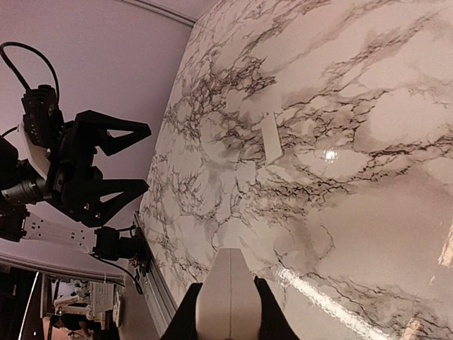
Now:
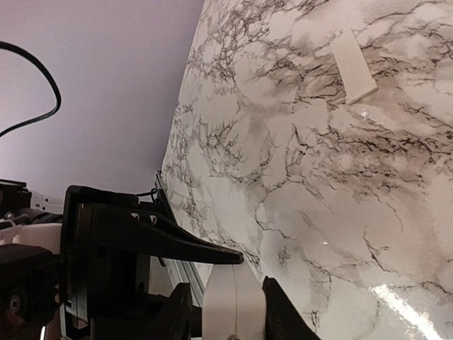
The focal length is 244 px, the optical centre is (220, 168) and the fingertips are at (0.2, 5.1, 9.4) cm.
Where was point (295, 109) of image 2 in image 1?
[237, 167]
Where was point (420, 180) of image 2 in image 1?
[302, 211]
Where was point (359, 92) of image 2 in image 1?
[273, 157]
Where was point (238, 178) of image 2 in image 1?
[200, 216]
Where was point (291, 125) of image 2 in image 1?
[234, 178]
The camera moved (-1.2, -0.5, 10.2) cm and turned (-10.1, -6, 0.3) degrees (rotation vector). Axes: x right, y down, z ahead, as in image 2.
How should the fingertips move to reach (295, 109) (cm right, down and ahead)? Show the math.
Same point in image 1: (237, 167)
Lens distortion: too large to triangulate
Estimated depth: about 20.7 cm
Right of the camera: about 6.7 cm
Down from the camera: about -5.3 cm
From the fingertips = (right, down, depth) - fingertips = (6.7, -5.3, 20.7) - (0.2, 5.1, 9.4) = (6.5, -10.4, 11.3) cm
Between the fingers? no
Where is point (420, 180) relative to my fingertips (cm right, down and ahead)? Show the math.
Same point in image 1: (302, 211)
Lens distortion: too large to triangulate
Estimated depth: about 10.1 cm
Right of the camera: about 10.7 cm
Down from the camera: about 0.6 cm
From the fingertips = (right, down, depth) - fingertips = (10.7, 0.6, 10.1) - (0.2, 5.1, 9.4) = (10.5, -4.5, 0.7) cm
Between the fingers? no
